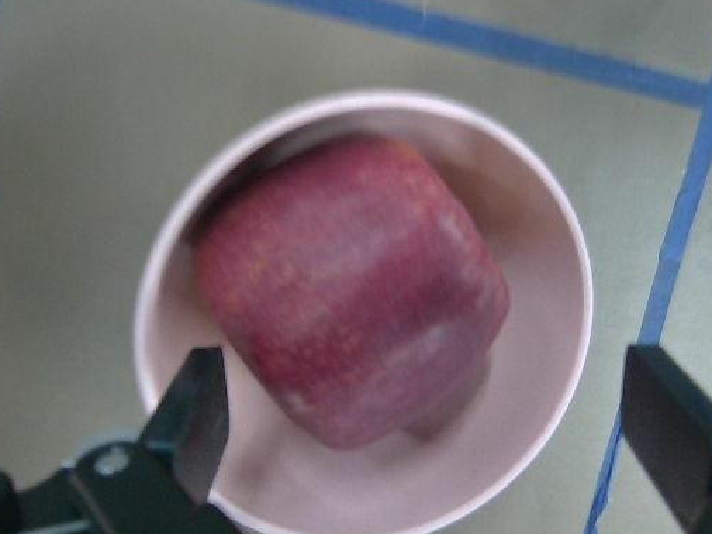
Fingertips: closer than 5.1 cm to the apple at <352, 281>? Yes.
